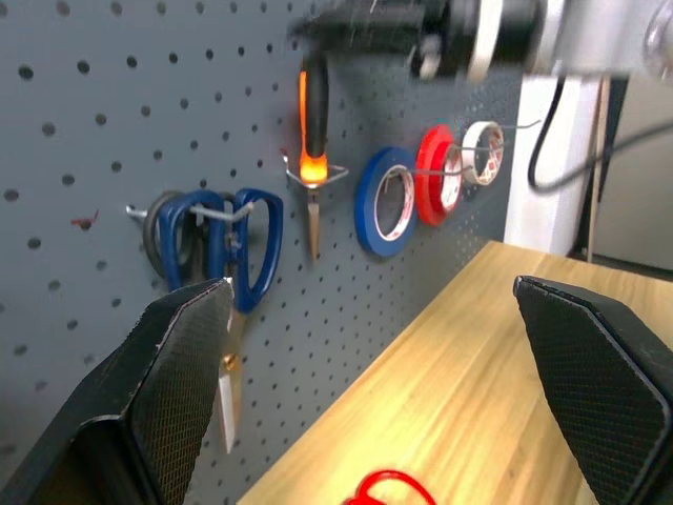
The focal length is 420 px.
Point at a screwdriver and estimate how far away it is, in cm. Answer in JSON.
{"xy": [313, 81], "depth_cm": 26.8}
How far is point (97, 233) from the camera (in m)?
0.217
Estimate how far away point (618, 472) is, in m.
0.066
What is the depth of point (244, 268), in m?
0.253
